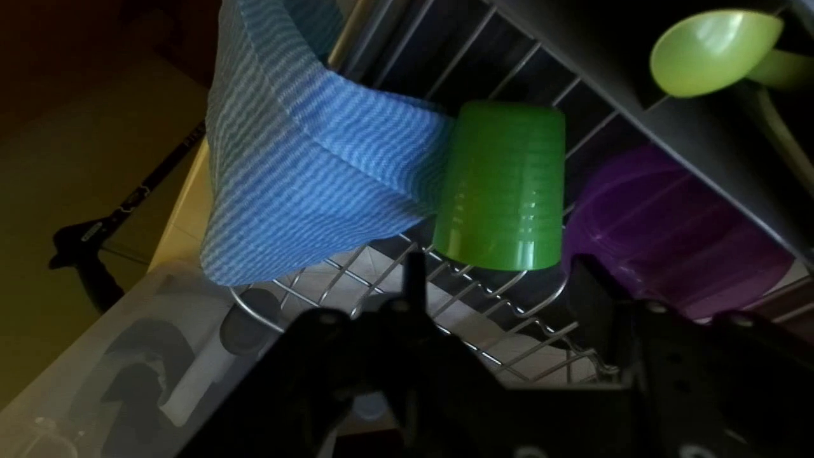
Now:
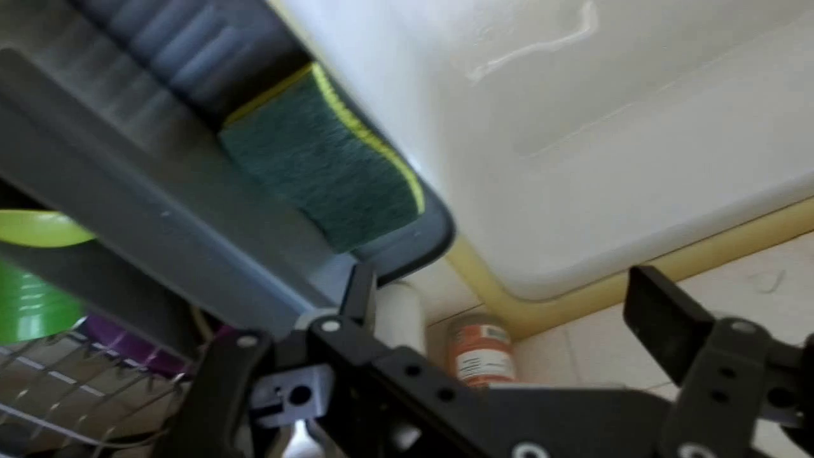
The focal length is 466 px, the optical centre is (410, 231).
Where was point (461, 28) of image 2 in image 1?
out of view
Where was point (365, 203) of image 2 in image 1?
out of view
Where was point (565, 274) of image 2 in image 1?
out of view
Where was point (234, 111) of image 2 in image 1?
out of view
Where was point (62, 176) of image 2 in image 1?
out of view
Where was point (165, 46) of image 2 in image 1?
out of view
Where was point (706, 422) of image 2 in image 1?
on the gripper
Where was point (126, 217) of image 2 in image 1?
out of view
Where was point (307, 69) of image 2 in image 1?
out of view
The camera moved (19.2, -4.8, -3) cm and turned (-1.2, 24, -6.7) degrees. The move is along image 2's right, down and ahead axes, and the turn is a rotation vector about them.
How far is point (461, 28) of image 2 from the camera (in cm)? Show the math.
In image 1: out of view, so can't triangulate
Depth ~ 46.3 cm
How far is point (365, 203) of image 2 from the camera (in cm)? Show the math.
In image 1: out of view, so can't triangulate
Depth ~ 30.1 cm
